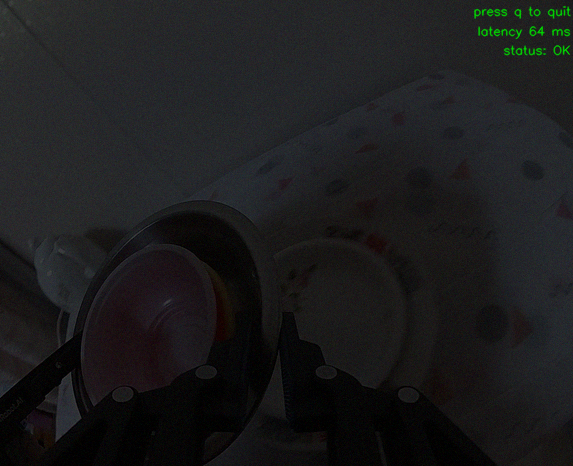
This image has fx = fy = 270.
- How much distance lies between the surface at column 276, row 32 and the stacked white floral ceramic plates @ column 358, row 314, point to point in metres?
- Measured in 3D, the distance from the surface at column 276, row 32 to the stacked white floral ceramic plates @ column 358, row 314 is 0.416 m.
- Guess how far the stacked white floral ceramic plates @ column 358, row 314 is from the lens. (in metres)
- From where the picture was taken, the stacked white floral ceramic plates @ column 358, row 314 is about 0.205 m away.
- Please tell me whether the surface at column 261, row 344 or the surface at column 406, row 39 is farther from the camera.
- Looking at the surface at column 261, row 344 and the surface at column 406, row 39, the one further back is the surface at column 406, row 39.
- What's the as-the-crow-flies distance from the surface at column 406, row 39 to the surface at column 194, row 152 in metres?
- Going straight from the surface at column 406, row 39 to the surface at column 194, row 152 covers 0.467 m.
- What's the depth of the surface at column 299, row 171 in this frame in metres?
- By my estimate, the surface at column 299, row 171 is 0.381 m from the camera.
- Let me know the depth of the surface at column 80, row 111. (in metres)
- In this image, the depth of the surface at column 80, row 111 is roughly 0.323 m.
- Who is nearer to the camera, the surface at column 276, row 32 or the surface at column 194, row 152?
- From the camera's viewpoint, the closer of the surface at column 276, row 32 and the surface at column 194, row 152 is the surface at column 276, row 32.
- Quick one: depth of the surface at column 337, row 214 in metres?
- By my estimate, the surface at column 337, row 214 is 0.296 m from the camera.
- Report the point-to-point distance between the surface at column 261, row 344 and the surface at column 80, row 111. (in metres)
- The surface at column 261, row 344 and the surface at column 80, row 111 sit about 0.474 m from each other.
